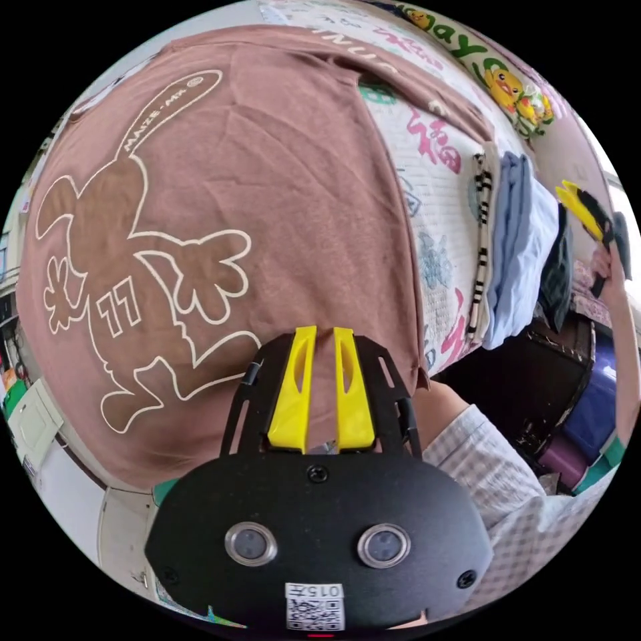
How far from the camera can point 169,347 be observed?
0.148 m

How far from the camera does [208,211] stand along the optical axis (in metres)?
0.127

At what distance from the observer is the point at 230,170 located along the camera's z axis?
0.119 metres

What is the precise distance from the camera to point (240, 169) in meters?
0.119

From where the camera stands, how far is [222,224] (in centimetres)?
13.0

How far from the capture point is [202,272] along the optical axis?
5.32 inches
